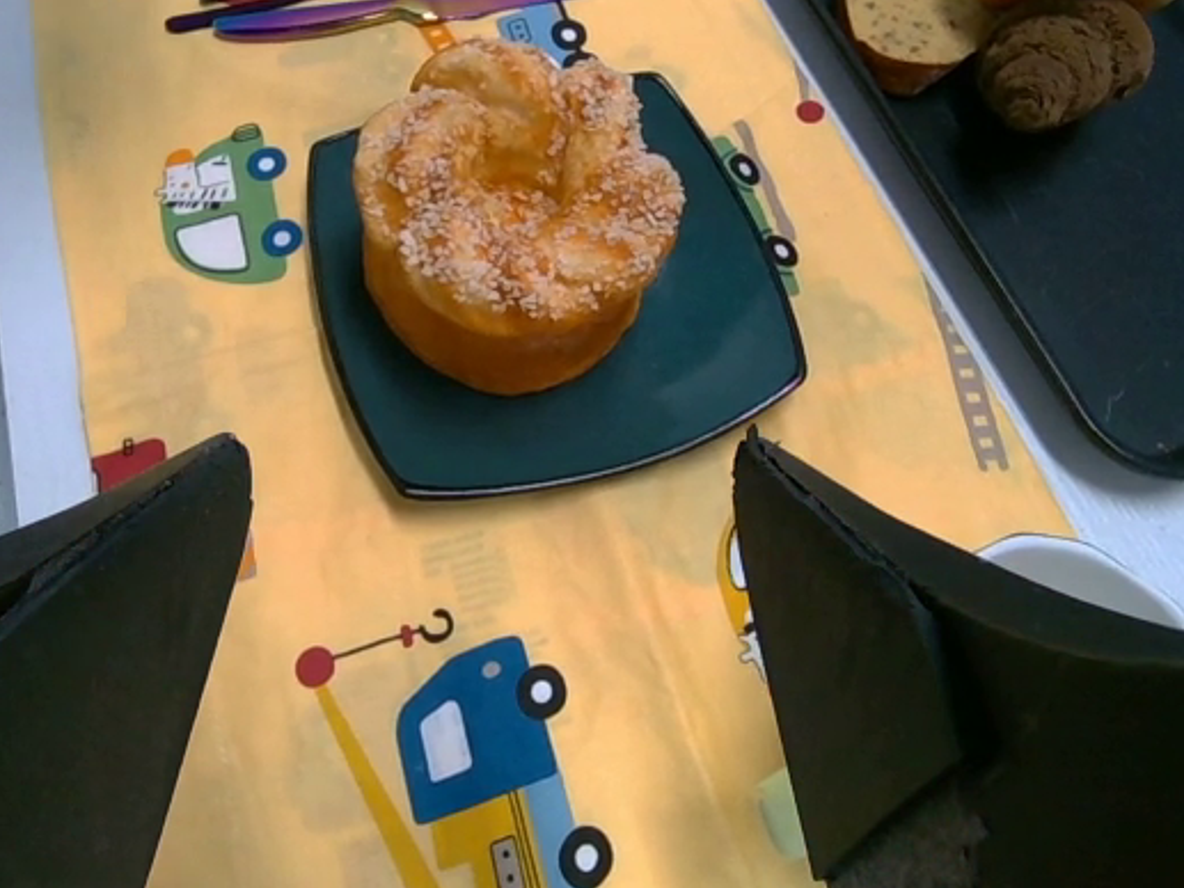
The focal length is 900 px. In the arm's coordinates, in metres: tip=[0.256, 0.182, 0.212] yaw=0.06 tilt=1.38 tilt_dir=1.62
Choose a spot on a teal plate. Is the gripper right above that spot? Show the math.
Teal plate: pixel (708, 355)
Spot straight below the gripper: (478, 659)
Offset right in the image ≈ 0.088 m
Offset up in the image ≈ 0.115 m
Image right, in the arm's axes = (cos(yaw), sin(yaw)) = (cos(0.06), sin(0.06)) = (0.998, 0.060)
Image up, in the arm's axes = (-sin(yaw), cos(yaw)) = (-0.060, 0.998)
Move = offset right × image right + offset up × image up = 0.088 × (0.998, 0.060) + 0.115 × (-0.060, 0.998) = (0.081, 0.120) m
Target = tip + move = (0.256, 0.182) + (0.081, 0.120) = (0.337, 0.302) m
Length of the move = √(0.081² + 0.120²) = 0.145 m
Lined up (within 0.02 m)? 0.145 ≥ 0.02, so no
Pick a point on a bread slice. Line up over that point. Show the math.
Bread slice: pixel (912, 14)
Spot straight below the gripper: (478, 659)
Offset right in the image ≈ 0.205 m
Offset up in the image ≈ 0.305 m
Image right, in the arm's axes = (cos(yaw), sin(yaw)) = (cos(0.06), sin(0.06)) = (0.998, 0.060)
Image up, in the arm's axes = (-sin(yaw), cos(yaw)) = (-0.060, 0.998)
Move = offset right × image right + offset up × image up = 0.205 × (0.998, 0.060) + 0.305 × (-0.060, 0.998) = (0.186, 0.317) m
Target = tip + move = (0.256, 0.182) + (0.186, 0.317) = (0.442, 0.499) m
Length of the move = √(0.186² + 0.317²) = 0.368 m
Lined up already (within 0.02 m)? 0.368 ≥ 0.02, so no
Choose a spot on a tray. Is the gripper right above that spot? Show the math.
Tray: pixel (1111, 230)
Spot straight below the gripper: (478, 659)
Offset right in the image ≈ 0.291 m
Offset up in the image ≈ 0.198 m
Image right, in the arm's axes = (cos(yaw), sin(yaw)) = (cos(0.06), sin(0.06)) = (0.998, 0.060)
Image up, in the arm's axes = (-sin(yaw), cos(yaw)) = (-0.060, 0.998)
Move = offset right × image right + offset up × image up = 0.291 × (0.998, 0.060) + 0.198 × (-0.060, 0.998) = (0.279, 0.215) m
Target = tip + move = (0.256, 0.182) + (0.279, 0.215) = (0.535, 0.397) m
Length of the move = √(0.279² + 0.215²) = 0.352 m
Lined up (within 0.02 m)? 0.352 ≥ 0.02, so no
